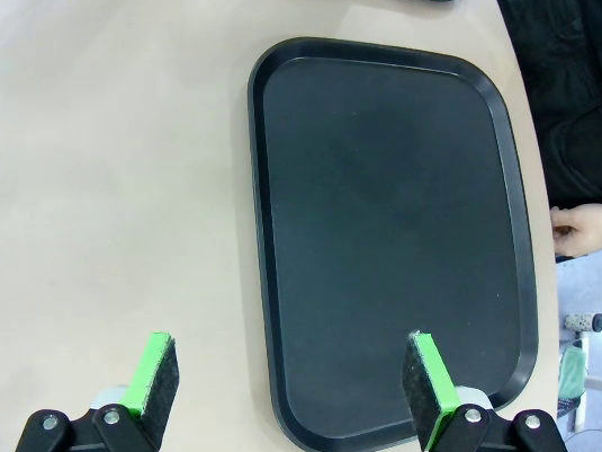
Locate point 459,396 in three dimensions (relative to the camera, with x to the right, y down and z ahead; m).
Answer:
(0.043, 0.046, 0.098)

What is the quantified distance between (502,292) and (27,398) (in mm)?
422

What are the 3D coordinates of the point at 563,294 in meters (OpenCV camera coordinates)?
(1.125, 0.291, 1.471)

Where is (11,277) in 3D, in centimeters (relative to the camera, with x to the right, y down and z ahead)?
(-21.8, 3.9, 24.9)

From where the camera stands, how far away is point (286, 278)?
0.302 m

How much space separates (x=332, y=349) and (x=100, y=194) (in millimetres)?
212

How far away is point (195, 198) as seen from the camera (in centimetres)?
29.6

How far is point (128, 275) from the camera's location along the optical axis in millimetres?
275

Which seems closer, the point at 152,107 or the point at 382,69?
the point at 152,107

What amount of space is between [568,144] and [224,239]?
0.423 m

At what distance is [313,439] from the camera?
28.4 centimetres

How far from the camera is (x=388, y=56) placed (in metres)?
0.353

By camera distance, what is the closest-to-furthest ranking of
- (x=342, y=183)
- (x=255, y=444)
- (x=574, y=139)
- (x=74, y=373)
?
(x=74, y=373)
(x=255, y=444)
(x=342, y=183)
(x=574, y=139)

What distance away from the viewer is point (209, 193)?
0.299 meters

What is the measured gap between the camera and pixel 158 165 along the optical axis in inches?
11.50

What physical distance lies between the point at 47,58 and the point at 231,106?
171 mm

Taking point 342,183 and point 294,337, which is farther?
point 342,183

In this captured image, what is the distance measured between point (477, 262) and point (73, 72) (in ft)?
1.287

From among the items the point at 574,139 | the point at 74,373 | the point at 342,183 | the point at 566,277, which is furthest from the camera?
the point at 566,277

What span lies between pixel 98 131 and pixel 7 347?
7.21 inches

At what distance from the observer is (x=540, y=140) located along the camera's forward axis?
0.450 meters

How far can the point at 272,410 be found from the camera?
0.941ft

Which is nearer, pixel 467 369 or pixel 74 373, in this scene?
pixel 74 373
